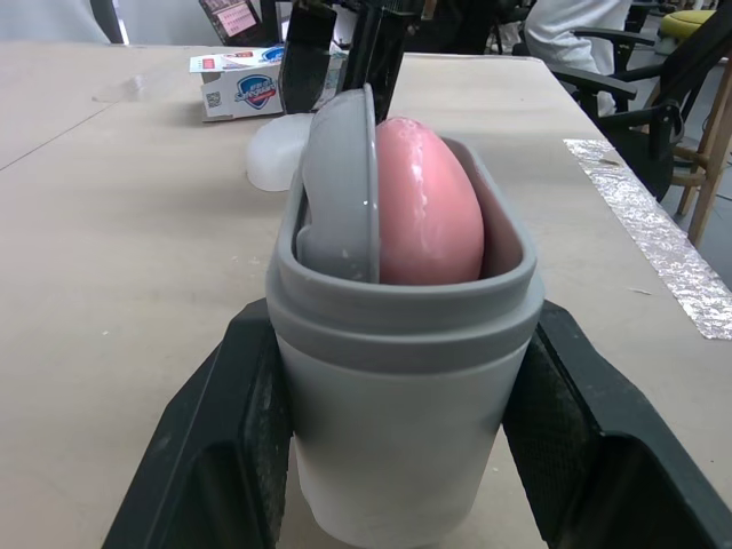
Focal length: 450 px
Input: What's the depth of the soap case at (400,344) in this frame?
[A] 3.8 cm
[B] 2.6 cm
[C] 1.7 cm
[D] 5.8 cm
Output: D
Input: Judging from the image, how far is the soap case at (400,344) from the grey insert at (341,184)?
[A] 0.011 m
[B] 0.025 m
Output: B
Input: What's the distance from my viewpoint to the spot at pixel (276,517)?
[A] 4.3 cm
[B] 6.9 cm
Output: B
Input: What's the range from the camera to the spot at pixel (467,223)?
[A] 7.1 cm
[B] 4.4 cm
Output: A
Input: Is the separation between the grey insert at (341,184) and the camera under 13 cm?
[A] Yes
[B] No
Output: A
